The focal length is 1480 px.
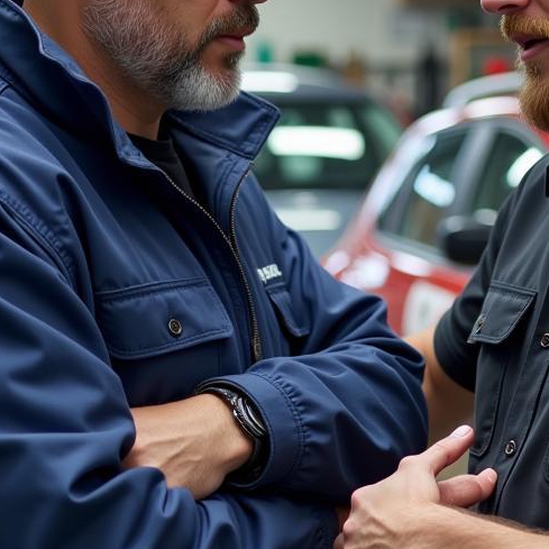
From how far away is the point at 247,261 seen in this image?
6.23 ft

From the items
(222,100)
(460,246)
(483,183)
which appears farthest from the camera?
(483,183)

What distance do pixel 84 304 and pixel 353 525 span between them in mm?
383

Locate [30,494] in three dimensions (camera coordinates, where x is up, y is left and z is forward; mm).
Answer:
(-206, 228, 1416)

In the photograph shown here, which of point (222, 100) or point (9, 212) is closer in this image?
point (9, 212)

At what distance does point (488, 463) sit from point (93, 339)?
52 centimetres

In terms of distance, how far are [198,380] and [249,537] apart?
21 cm

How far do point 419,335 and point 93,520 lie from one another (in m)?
0.92

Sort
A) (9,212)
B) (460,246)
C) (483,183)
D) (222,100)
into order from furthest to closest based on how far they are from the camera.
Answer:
(483,183)
(460,246)
(222,100)
(9,212)

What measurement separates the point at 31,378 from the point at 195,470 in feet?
0.75

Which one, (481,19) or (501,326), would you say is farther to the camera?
(481,19)

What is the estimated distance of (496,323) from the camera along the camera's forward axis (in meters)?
1.85

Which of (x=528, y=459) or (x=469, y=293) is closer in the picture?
(x=528, y=459)

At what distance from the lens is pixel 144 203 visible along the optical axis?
1.74 meters

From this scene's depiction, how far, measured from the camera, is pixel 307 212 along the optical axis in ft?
24.1

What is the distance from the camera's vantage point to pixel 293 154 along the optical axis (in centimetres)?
771

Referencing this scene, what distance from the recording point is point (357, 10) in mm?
17762

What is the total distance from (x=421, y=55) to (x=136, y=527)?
15915 mm

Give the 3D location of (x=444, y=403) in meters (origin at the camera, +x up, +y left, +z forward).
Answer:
(-0.19, -0.25, 2.14)

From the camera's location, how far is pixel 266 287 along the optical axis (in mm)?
1921

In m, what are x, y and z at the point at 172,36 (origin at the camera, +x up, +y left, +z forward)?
(0.28, 0.12, 1.76)

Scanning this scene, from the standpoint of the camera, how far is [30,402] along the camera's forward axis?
1439 millimetres

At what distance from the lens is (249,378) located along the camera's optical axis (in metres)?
1.70
